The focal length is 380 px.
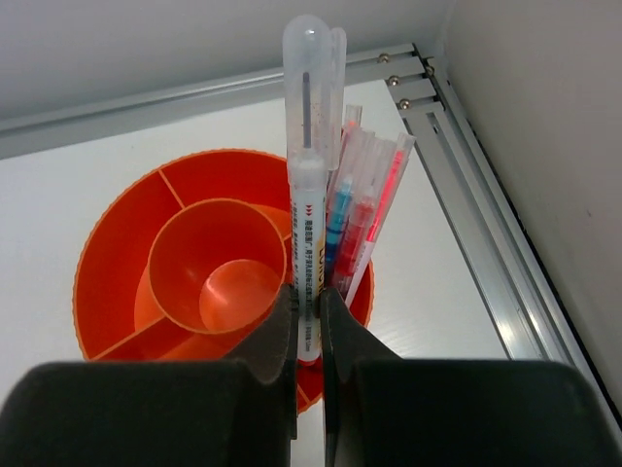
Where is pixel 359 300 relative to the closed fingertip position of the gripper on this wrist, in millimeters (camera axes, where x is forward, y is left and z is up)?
(49, -24, -10)

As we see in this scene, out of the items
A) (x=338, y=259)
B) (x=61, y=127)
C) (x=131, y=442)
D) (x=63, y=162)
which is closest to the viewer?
(x=131, y=442)

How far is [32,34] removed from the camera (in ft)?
0.961

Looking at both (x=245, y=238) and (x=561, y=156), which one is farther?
(x=561, y=156)

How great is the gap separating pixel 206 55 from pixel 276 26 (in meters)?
0.070

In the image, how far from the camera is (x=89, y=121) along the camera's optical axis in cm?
34.8

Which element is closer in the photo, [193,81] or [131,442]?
[131,442]

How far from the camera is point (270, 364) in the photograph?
7.6cm

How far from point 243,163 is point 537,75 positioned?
0.832 feet

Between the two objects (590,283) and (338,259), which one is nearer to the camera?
(338,259)

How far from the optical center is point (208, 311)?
0.237 metres

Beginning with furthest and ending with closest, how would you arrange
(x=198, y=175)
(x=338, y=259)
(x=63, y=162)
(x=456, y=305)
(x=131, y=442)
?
(x=63, y=162), (x=456, y=305), (x=198, y=175), (x=338, y=259), (x=131, y=442)

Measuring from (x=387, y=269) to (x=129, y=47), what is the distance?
287mm

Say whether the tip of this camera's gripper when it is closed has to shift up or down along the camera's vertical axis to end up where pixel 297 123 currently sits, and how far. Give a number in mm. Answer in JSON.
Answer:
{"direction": "up", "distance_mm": 53}

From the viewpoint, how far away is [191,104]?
0.358 metres

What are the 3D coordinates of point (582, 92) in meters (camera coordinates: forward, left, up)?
(0.272, -0.192, 0.103)

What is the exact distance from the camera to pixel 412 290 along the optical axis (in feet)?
0.958

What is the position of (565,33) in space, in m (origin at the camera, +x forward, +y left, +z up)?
(0.273, -0.180, 0.146)

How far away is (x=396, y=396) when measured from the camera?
0.107 feet

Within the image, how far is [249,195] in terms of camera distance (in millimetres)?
231

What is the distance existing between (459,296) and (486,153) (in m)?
0.179

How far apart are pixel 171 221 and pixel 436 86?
1.041 feet

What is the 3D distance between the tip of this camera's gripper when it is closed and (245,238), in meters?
0.080

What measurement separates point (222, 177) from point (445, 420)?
205mm

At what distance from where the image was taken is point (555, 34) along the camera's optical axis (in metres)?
0.281

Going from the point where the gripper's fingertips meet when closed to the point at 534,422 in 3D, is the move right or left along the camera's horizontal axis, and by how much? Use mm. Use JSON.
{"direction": "right", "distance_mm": 20}

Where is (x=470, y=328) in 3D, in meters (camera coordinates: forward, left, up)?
(0.284, -0.116, -0.069)
